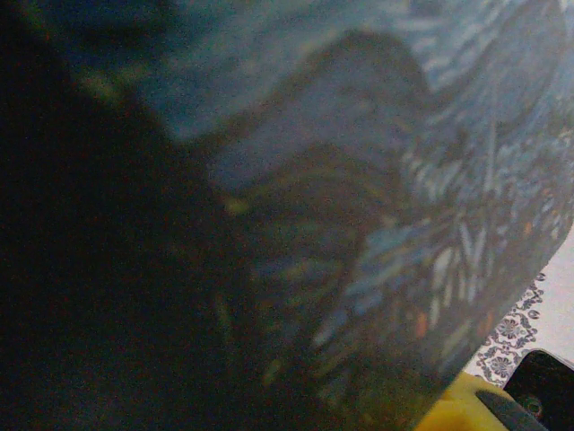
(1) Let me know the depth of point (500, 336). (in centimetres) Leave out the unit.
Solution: 55.1
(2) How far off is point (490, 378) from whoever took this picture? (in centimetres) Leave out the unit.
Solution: 54.3
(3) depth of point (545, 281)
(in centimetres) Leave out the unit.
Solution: 53.8
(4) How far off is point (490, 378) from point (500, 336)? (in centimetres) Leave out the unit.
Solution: 6.7
